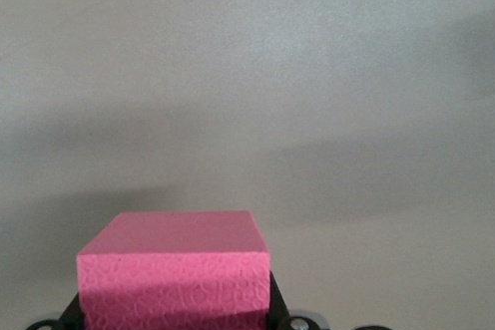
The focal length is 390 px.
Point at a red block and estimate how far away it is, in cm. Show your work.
Location: (176, 282)
Opposite edges: (80, 296), (268, 296)
Apparent size = 268 − 80 = 188 px
True size ≈ 6.3 cm
Distance from the camera = focal length × true size / apparent size = 390 × 6.3 / 188 = 13.1 cm
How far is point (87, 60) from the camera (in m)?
0.286
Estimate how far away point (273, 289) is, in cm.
13.7
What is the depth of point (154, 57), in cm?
28.8
